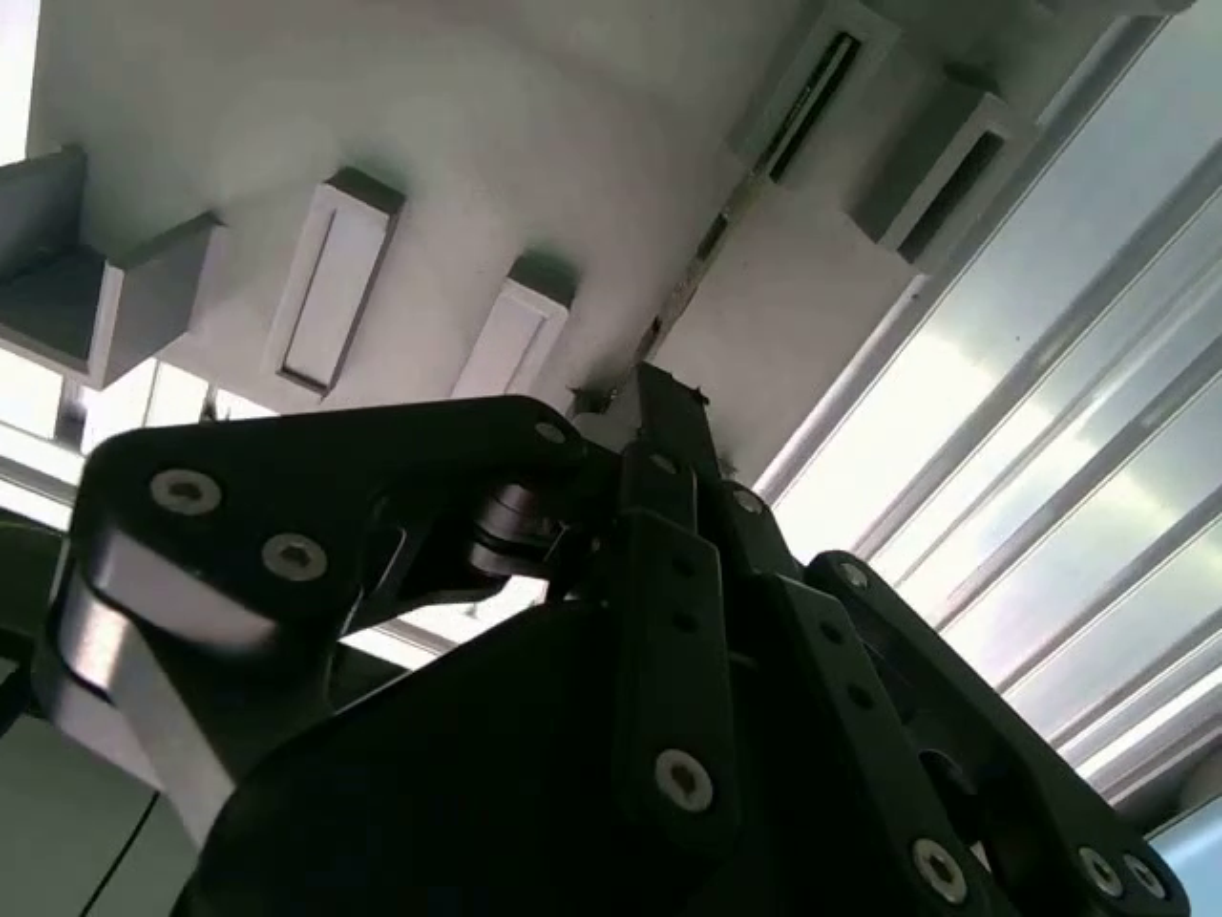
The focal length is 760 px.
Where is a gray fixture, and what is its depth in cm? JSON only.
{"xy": [354, 209], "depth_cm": 17.6}
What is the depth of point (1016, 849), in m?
0.086
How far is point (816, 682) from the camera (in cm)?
8.5
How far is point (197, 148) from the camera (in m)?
0.180
